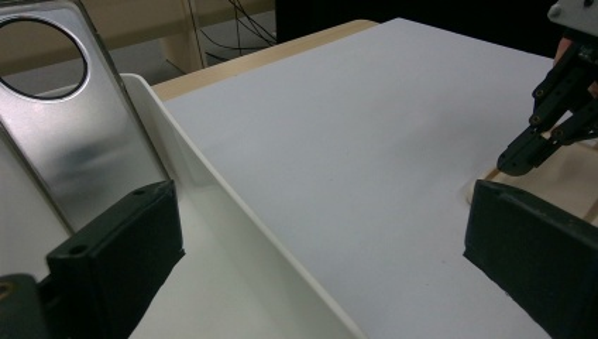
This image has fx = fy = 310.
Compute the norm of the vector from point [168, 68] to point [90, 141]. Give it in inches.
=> ~78.0 inches
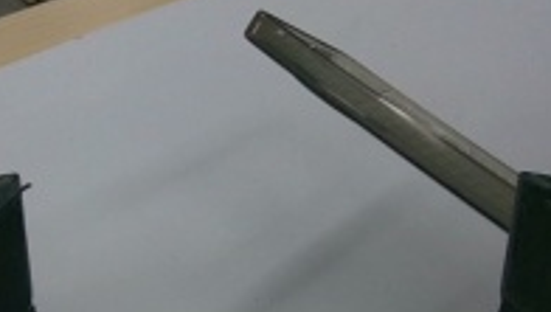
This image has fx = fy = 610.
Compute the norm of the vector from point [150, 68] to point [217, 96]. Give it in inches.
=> ~2.1 inches
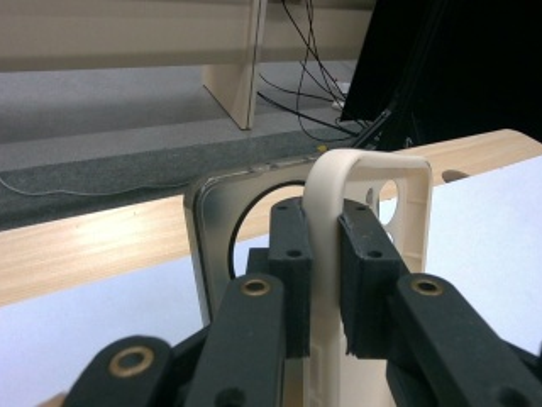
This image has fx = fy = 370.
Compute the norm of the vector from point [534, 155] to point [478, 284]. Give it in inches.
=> ~14.2 inches
